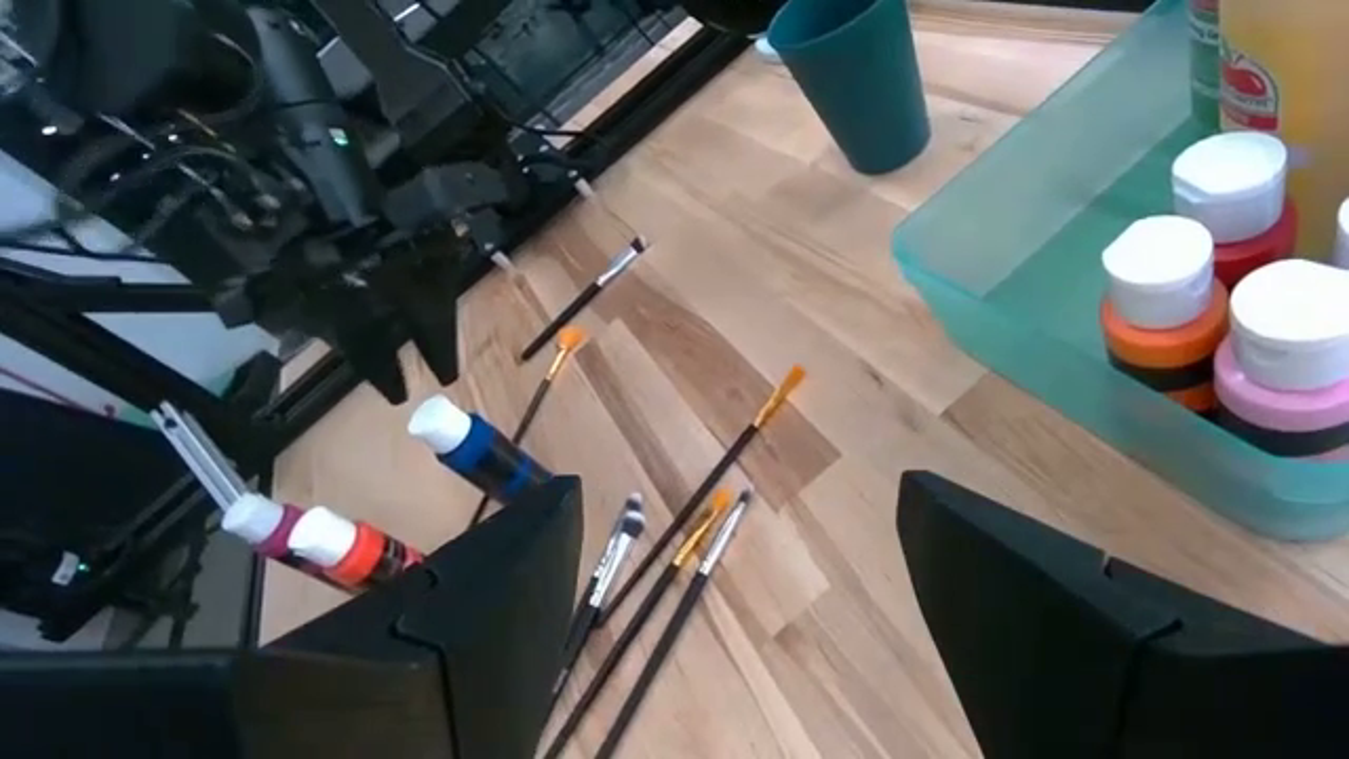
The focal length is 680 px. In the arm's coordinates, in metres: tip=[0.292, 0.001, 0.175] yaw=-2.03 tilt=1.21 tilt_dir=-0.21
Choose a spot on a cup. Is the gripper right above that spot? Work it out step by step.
Cup: pixel (839, 41)
Spot straight below the gripper: below the image
Offset right in the image ~ 0.035 m
Offset up in the image ~ 0.330 m
Image right, in the arm's axes = (cos(yaw), sin(yaw)) = (cos(-2.03), sin(-2.03)) = (-0.443, -0.896)
Image up, in the arm's axes = (-sin(yaw), cos(yaw)) = (0.896, -0.443)
Move = offset right * image right + offset up * image up = 0.035 * (-0.443, -0.896) + 0.330 * (0.896, -0.443) = (0.280, -0.178) m
New position = tip + move = (0.292, 0.001) + (0.280, -0.178) = (0.572, -0.177) m
Length of the move = sqrt(0.280**2 + (-0.178)**2) = 0.332 m
Lined up (within 0.02 m)? 0.332 >= 0.02, so no
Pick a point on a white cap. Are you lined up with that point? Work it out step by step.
White cap: pixel (1160, 254)
Spot straight below the gripper: below the image
Offset right in the image ~ 0.092 m
Offset up in the image ~ 0.098 m
Image right, in the arm's axes = (cos(yaw), sin(yaw)) = (cos(-2.03), sin(-2.03)) = (-0.443, -0.896)
Image up, in the arm's axes = (-sin(yaw), cos(yaw)) = (0.896, -0.443)
Move = offset right * image right + offset up * image up = 0.092 * (-0.443, -0.896) + 0.098 * (0.896, -0.443) = (0.047, -0.126) m
New position = tip + move = (0.292, 0.001) + (0.047, -0.126) = (0.339, -0.125) m
Length of the move = sqrt(0.047**2 + (-0.126)**2) = 0.134 m
Lined up (within 0.02 m)? 0.134 >= 0.02, so no
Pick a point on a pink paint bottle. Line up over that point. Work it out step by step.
Pink paint bottle: pixel (1280, 365)
Spot straight below the gripper: below the image
Offset right in the image ~ 0.100 m
Offset up in the image ~ 0.058 m
Image right, in the arm's axes = (cos(yaw), sin(yaw)) = (cos(-2.03), sin(-2.03)) = (-0.443, -0.896)
Image up, in the arm's axes = (-sin(yaw), cos(yaw)) = (0.896, -0.443)
Move = offset right * image right + offset up * image up = 0.100 * (-0.443, -0.896) + 0.058 * (0.896, -0.443) = (0.008, -0.115) m
New position = tip + move = (0.292, 0.001) + (0.008, -0.115) = (0.300, -0.114) m
Length of the move = sqrt(0.008**2 + (-0.115)**2) = 0.115 m
Lined up to begin with (within 0.02 m)? 0.115 >= 0.02, so no
